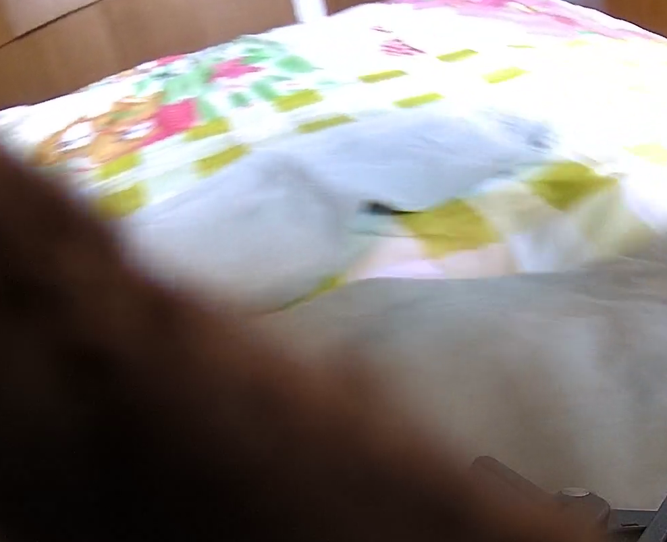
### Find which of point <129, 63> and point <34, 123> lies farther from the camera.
It's point <129, 63>.

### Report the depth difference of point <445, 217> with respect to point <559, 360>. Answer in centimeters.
Close to 12.2 cm.

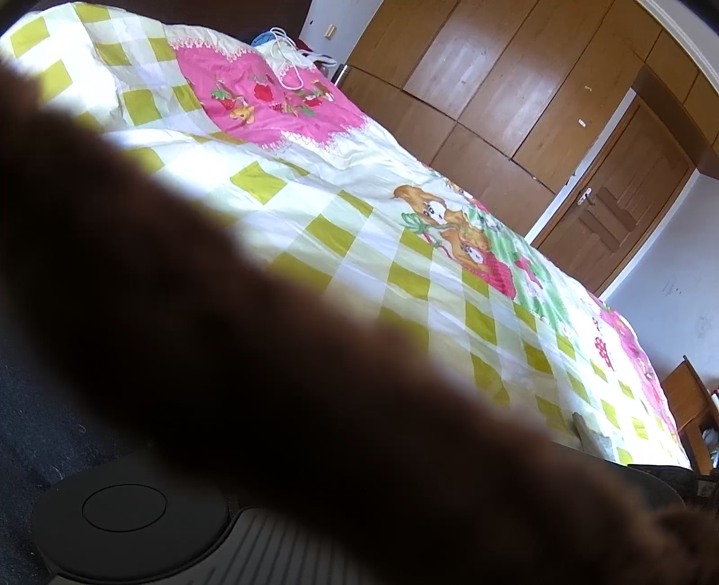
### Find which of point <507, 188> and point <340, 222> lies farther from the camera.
It's point <507, 188>.

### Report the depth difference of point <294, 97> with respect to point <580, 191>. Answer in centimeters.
Close to -147.7 cm.

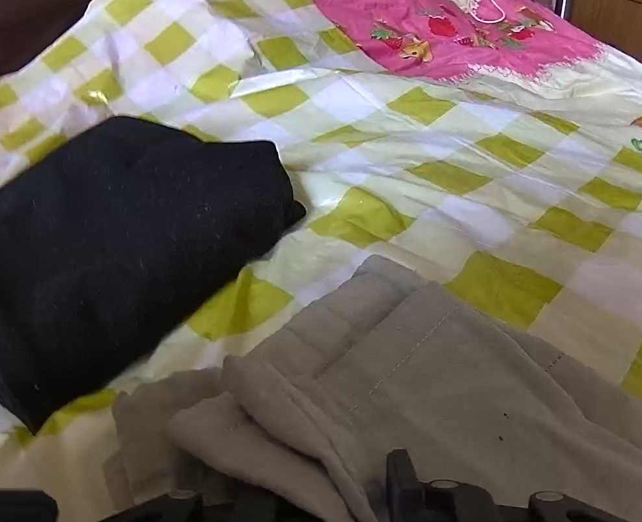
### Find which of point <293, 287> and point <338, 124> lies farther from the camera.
It's point <338, 124>.

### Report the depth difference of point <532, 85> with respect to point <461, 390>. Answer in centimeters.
Close to 52.8 cm.

